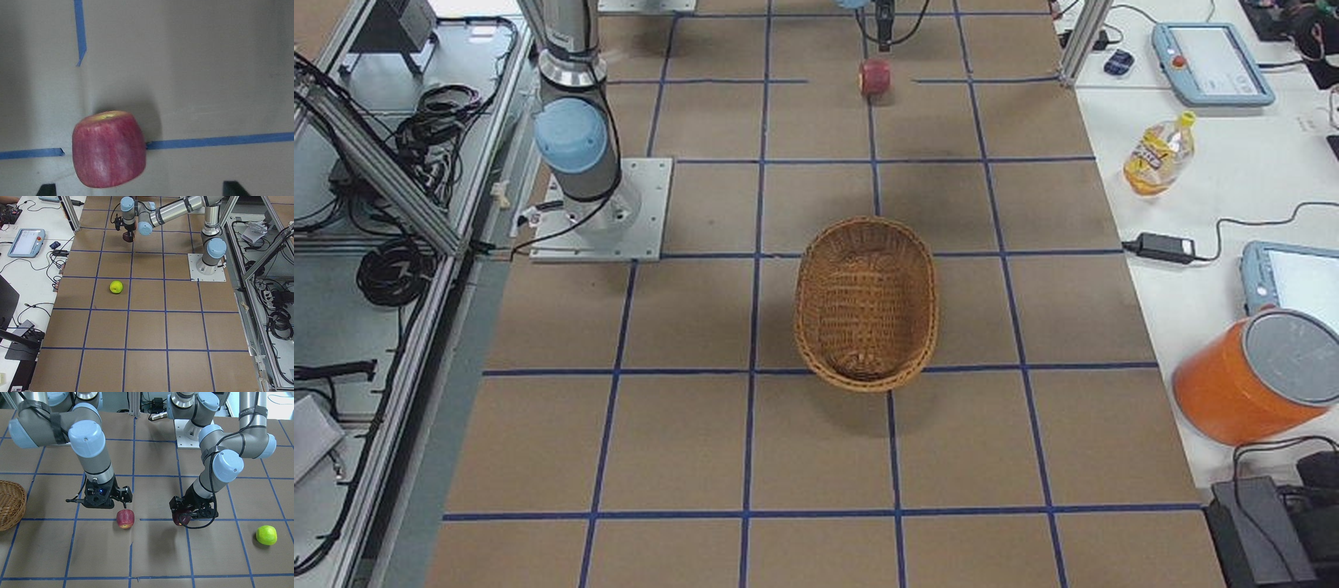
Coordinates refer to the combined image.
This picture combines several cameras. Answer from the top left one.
In the left-right direction, the apple located at (109, 149) is displaced from the claw by 0.02 m left.
The scene depth at the apple located at (109, 149) is 0.26 m.
